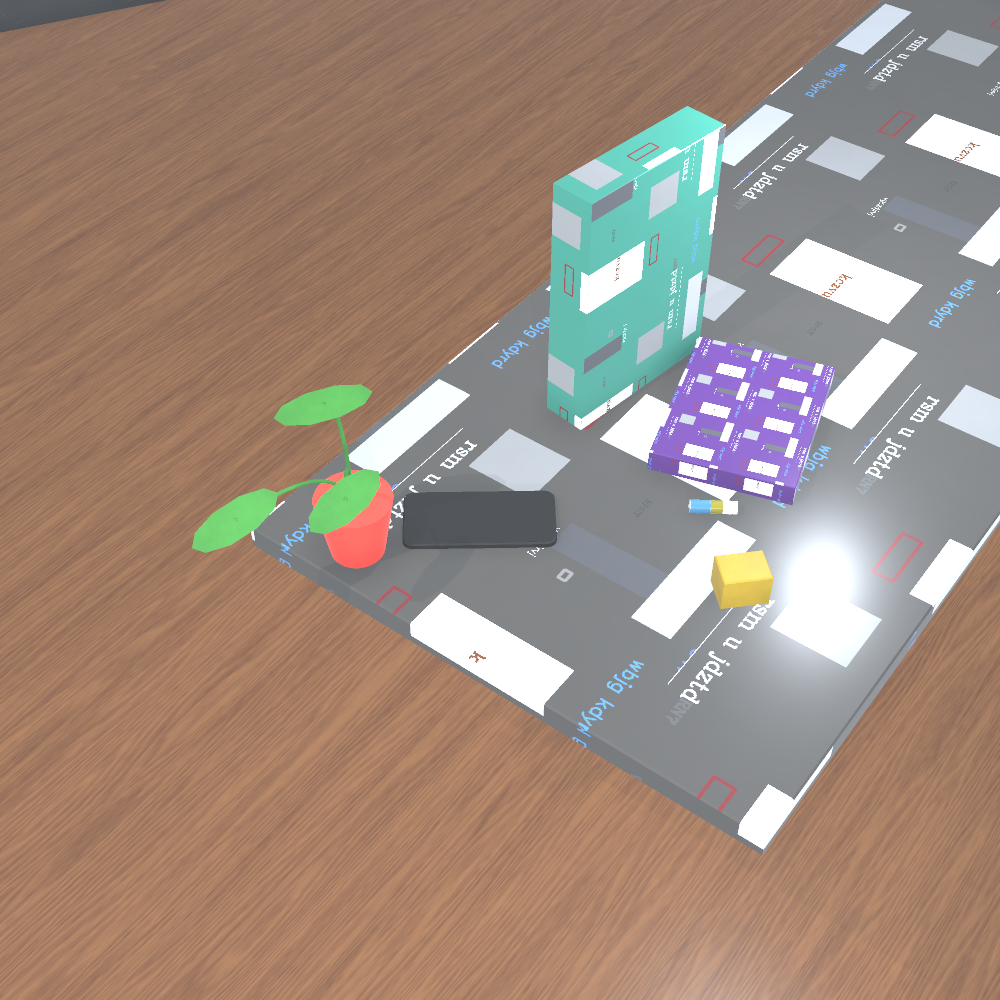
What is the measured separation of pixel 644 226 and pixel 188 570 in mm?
1257

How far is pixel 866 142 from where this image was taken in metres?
2.052

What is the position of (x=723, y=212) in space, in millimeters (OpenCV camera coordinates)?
(292, -375, 1936)

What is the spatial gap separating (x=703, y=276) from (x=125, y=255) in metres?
1.798

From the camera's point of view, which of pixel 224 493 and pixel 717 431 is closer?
pixel 717 431

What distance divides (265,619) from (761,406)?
42.62 inches

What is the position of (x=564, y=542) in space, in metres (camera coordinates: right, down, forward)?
(0.066, 0.044, 1.528)

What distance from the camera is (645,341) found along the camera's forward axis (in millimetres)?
1646

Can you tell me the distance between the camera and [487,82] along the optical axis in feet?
11.842

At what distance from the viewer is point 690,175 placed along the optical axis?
1532 mm

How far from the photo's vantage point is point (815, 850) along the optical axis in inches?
83.73

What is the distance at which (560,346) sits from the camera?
5.221 feet

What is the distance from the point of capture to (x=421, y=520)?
153.9cm

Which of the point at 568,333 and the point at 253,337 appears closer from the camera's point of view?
the point at 568,333

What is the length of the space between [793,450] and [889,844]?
814 mm

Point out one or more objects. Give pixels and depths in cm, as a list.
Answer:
- phone (479, 520): 153.9 cm

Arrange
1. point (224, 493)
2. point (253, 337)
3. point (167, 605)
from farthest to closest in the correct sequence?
point (253, 337) → point (224, 493) → point (167, 605)

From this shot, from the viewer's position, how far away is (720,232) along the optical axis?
6.252ft
